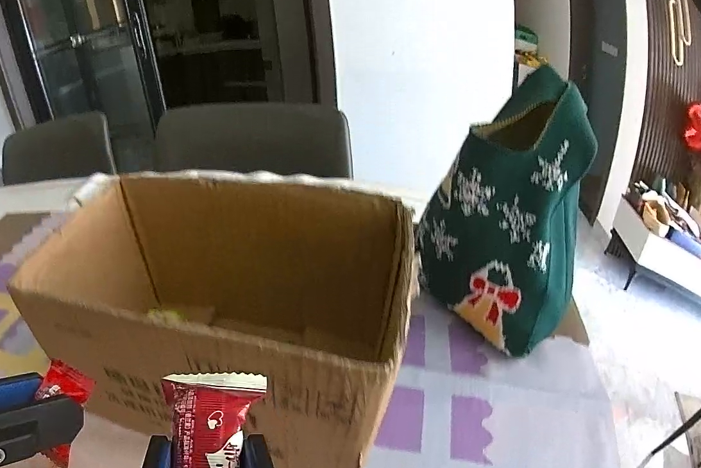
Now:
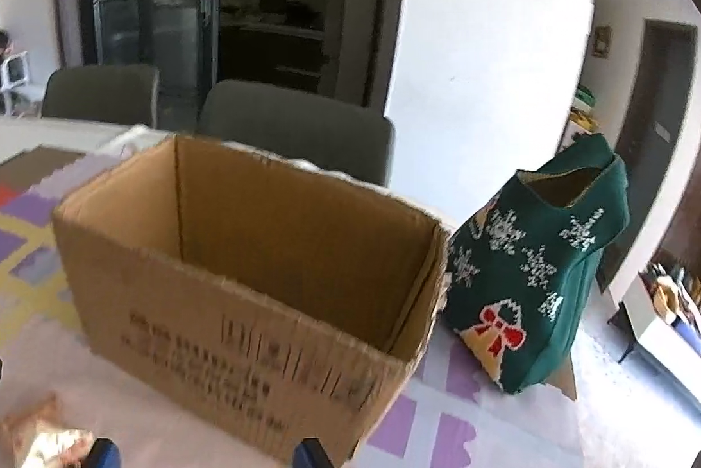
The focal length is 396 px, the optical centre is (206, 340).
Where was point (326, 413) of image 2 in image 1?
[318, 432]
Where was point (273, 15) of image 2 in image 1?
[210, 33]
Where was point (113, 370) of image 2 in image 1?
[109, 425]
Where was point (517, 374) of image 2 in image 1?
[522, 335]
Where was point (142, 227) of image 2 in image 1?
[107, 278]
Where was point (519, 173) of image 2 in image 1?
[474, 128]
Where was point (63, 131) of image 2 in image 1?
[25, 194]
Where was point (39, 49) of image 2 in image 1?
out of view
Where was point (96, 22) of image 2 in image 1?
[40, 78]
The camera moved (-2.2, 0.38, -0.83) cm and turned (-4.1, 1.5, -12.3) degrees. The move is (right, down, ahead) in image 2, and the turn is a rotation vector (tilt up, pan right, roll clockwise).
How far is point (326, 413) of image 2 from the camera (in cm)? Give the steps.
In image 1: (318, 432)
Lens distortion: small
Without the rotation = (318, 432) rotated by (4.1, -1.5, 12.3) degrees = (287, 422)
Disparity in x = 287 - 326 = -39 px
Pixels from centre = 287 - 206 = 81 px
Depth = (focal length * move right - pixels from centre * move ahead) / disparity = (396 * (-2.2) - 81 * (-0.83)) / (-39) = (-871.2 - (-67.23)) / (-39) = -803.97 / (-39) = 20.6 cm
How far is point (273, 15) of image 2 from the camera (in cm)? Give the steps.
In image 1: (210, 33)
Lens distortion: too large to triangulate
Depth by eye ≈ 260.1 cm
